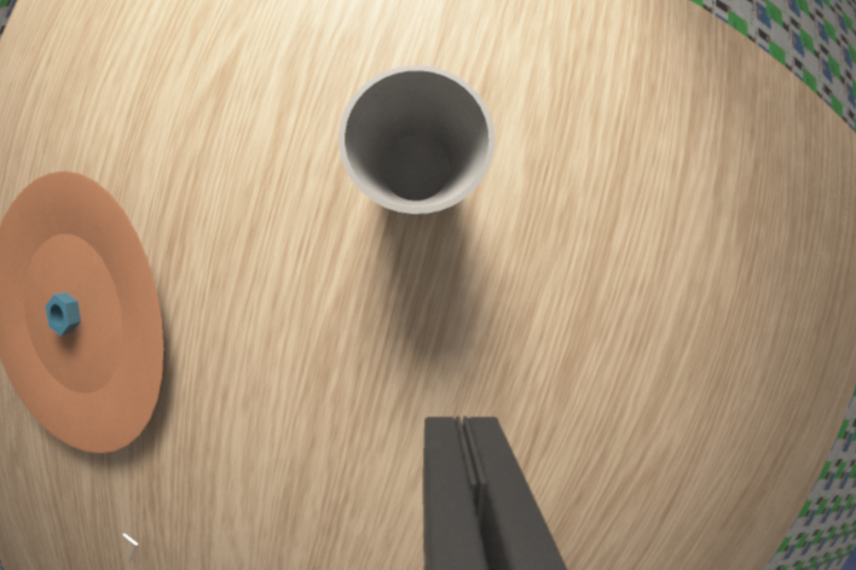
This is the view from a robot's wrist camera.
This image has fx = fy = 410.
lateral correction for the nut located at (69, 313)	Left.
lateral correction for the plate located at (116, 307)	Left.
lateral correction for the hex key located at (133, 547)	Left.
lateral correction for the cup located at (416, 139)	Left.
lateral correction for pixel (603, 5)	Right.
lateral correction for pixel (319, 291)	Left.
